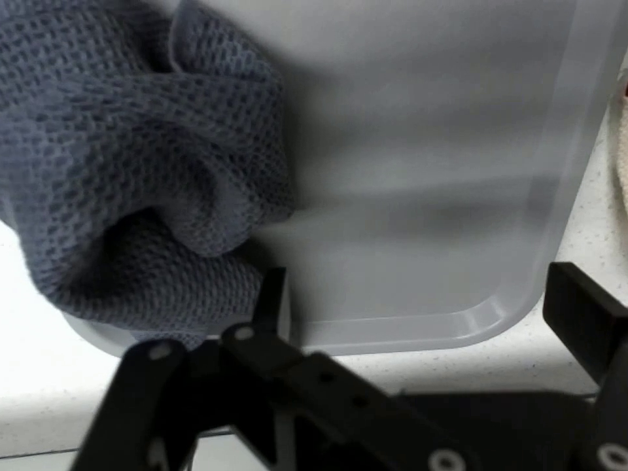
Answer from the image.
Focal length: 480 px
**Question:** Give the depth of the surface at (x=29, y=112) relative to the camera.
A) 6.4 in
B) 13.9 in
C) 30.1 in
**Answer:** A) 6.4 in

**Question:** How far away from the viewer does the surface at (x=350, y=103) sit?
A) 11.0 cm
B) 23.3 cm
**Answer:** B) 23.3 cm

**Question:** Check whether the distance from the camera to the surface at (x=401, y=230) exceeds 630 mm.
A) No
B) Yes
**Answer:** A) No

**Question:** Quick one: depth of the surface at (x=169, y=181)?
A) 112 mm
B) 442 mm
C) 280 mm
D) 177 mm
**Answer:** D) 177 mm

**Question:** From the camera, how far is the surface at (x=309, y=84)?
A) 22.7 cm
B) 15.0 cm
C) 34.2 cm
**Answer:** A) 22.7 cm

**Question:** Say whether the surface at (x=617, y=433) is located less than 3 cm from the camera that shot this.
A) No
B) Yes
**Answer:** A) No

